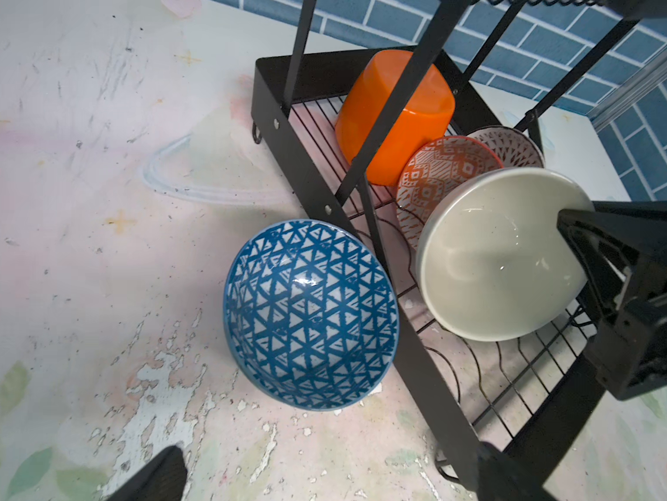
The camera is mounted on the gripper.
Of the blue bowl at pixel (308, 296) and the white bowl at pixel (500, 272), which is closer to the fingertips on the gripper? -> blue bowl
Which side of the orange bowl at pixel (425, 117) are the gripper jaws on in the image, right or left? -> left
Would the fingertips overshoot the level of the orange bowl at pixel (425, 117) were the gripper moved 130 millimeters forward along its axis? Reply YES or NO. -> NO
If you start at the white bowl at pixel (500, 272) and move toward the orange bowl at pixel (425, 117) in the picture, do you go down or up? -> up
